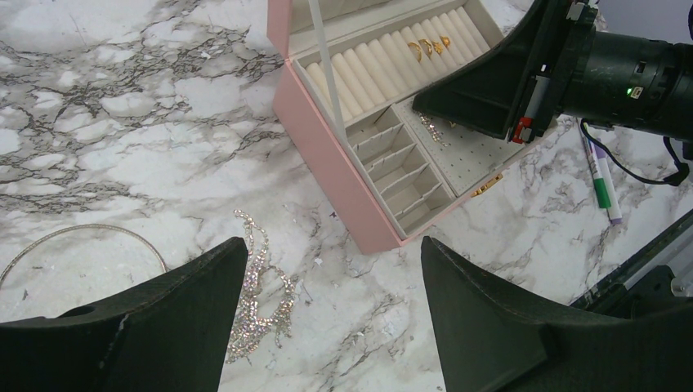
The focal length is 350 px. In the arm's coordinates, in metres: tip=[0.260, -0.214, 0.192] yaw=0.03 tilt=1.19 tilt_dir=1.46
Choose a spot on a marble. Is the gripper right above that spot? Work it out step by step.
Marble: at (148, 147)
Spot straight below the gripper: (271, 277)
Gap right in the picture ≈ -0.110 m
Gap up in the picture ≈ 0.105 m
Picture right, in the arm's axes = (cos(yaw), sin(yaw)) = (cos(0.03), sin(0.03)) = (1.000, 0.030)
Picture up, in the arm's axes = (-sin(yaw), cos(yaw)) = (-0.030, 1.000)
Move = gap right × picture right + gap up × picture up = -0.110 × (1.000, 0.030) + 0.105 × (-0.030, 1.000) = (-0.113, 0.102) m
Target = tip + move = (0.260, -0.214) + (-0.113, 0.102) = (0.147, -0.112) m
Distance to move = √((-0.113)² + 0.102²) = 0.152 m
Lined up (within 0.02 m)? 0.152 ≥ 0.02, so no
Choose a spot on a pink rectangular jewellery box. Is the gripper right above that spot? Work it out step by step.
Pink rectangular jewellery box: at (419, 181)
Spot straight below the gripper: (271, 277)
Gap right in the picture ≈ 0.118 m
Gap up in the picture ≈ 0.083 m
Picture right, in the arm's axes = (cos(yaw), sin(yaw)) = (cos(0.03), sin(0.03)) = (1.000, 0.030)
Picture up, in the arm's axes = (-sin(yaw), cos(yaw)) = (-0.030, 1.000)
Move = gap right × picture right + gap up × picture up = 0.118 × (1.000, 0.030) + 0.083 × (-0.030, 1.000) = (0.116, 0.087) m
Target = tip + move = (0.260, -0.214) + (0.116, 0.087) = (0.376, -0.127) m
Distance to move = √(0.116² + 0.087²) = 0.145 m
Lined up (within 0.02 m)? 0.145 ≥ 0.02, so no
